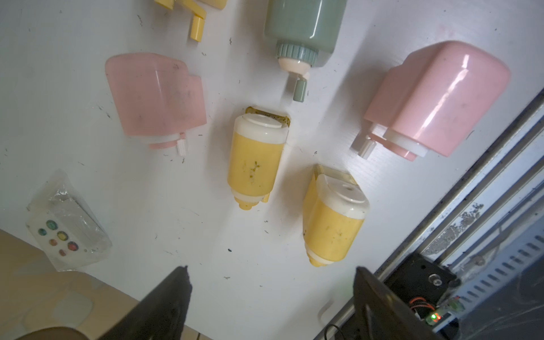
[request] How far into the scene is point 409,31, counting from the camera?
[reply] About 18.1 centimeters.
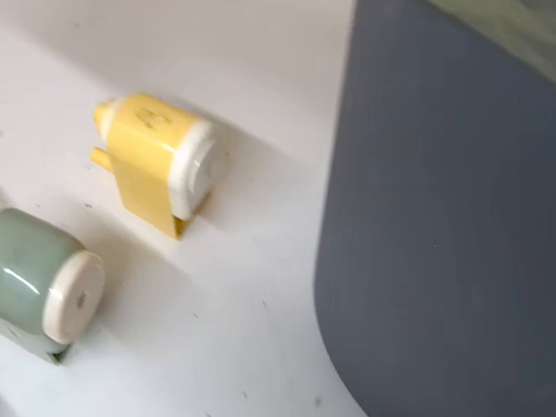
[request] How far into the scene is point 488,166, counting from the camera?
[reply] About 14.3 centimeters.
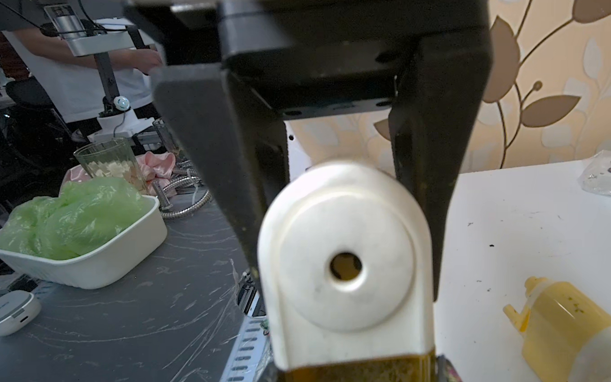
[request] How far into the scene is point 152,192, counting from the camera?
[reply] About 73.9 centimeters.
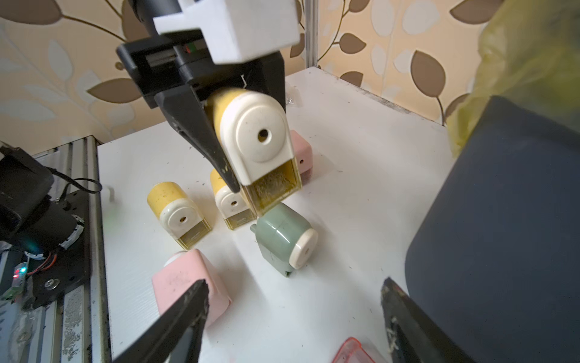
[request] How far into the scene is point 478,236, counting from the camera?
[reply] About 14.5 centimeters.
